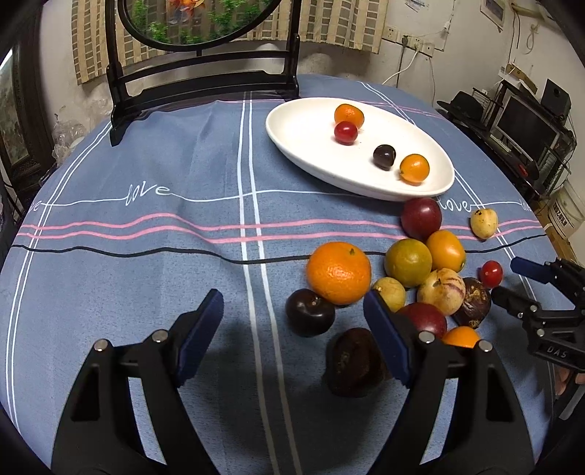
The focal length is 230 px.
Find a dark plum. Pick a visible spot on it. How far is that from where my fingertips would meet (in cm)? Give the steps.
Where the fingertips would meet: at (291, 290), depth ≈ 13.1 cm
Dark plum: at (309, 317), depth ≈ 12.4 cm
Ahead = object depth − fingertip depth = 12.4 − 13.1 = -0.7 cm
Right of the fingertips ≈ 1.1 cm
Down from the fingertips ≈ 1.5 cm
Straight-line distance = √(ahead² + right² + down²) = √((-0.7)² + 1.1² + 1.5²) = 2.0 cm
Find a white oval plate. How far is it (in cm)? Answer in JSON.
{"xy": [310, 146], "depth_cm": 26.5}
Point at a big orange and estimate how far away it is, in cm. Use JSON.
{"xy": [338, 272], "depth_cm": 13.2}
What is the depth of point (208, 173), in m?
0.227
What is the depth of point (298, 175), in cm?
23.3
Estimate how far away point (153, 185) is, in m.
0.191
